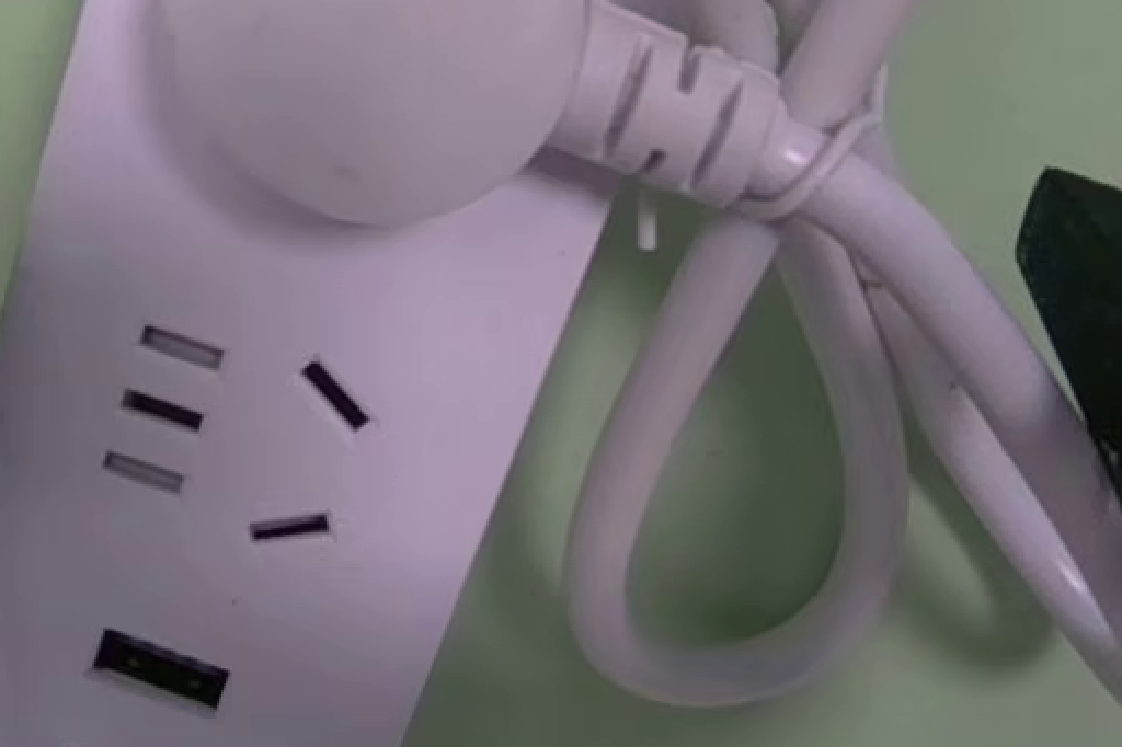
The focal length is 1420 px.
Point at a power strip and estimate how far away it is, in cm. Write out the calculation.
Position in the image: (268, 369)
Endpoints: (34, 204), (555, 345)
Size in the image = √((555 − 34)² + (345 − 204)²) = 540 px
Actual size ≈ 4.9 cm
Distance = focal length × actual size ÷ size in the image = 1420 × 4.9 ÷ 540 = 12.9 cm
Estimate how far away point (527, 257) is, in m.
0.124
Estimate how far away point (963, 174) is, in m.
0.148
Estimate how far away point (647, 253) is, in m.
0.152
